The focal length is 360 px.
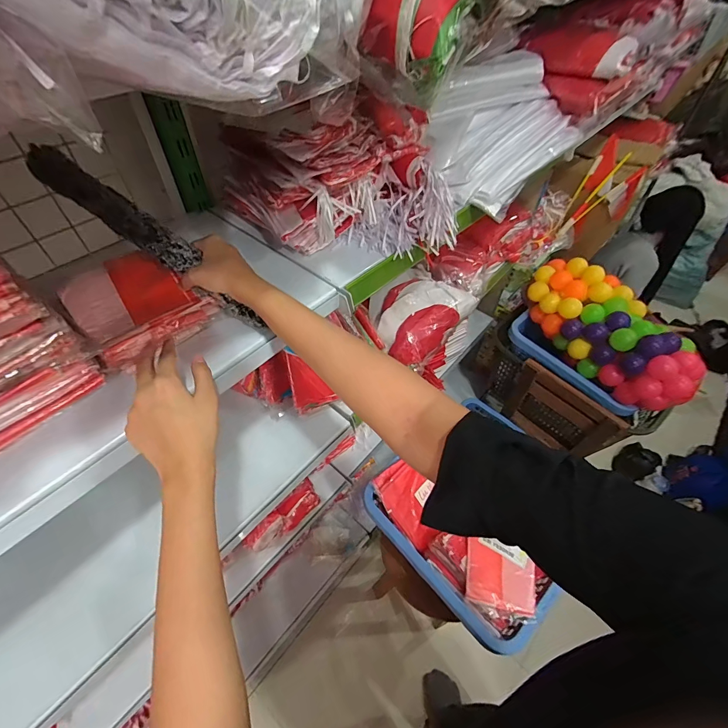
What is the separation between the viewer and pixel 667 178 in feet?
6.853

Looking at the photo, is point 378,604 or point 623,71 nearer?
point 623,71

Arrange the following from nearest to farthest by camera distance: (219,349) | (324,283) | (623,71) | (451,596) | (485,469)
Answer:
1. (485,469)
2. (219,349)
3. (324,283)
4. (451,596)
5. (623,71)

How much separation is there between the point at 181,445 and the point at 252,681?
3.882 ft

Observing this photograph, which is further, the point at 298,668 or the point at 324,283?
the point at 298,668

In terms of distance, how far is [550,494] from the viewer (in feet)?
0.822

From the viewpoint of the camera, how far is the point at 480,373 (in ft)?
5.369

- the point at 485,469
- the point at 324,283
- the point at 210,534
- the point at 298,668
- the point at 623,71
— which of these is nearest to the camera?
the point at 485,469

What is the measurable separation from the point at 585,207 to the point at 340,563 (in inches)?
61.19

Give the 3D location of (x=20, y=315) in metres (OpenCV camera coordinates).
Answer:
(-0.262, -0.037, 0.278)

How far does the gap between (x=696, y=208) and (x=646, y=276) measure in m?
0.328

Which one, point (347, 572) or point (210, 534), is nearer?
point (210, 534)

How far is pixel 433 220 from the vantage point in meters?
0.593

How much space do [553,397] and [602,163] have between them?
83.6 cm

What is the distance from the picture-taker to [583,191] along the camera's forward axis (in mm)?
1354

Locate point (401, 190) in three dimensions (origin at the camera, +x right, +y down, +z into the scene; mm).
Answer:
(63, -291, 610)

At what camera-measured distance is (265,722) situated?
41.93 inches

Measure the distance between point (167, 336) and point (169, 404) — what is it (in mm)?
108

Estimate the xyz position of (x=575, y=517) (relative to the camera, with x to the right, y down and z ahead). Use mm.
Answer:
(141, 102, 242)

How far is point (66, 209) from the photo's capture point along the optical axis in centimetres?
53.8

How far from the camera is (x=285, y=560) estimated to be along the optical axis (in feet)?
3.860

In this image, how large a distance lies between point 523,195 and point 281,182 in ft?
2.781

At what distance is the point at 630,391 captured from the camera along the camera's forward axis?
0.953m
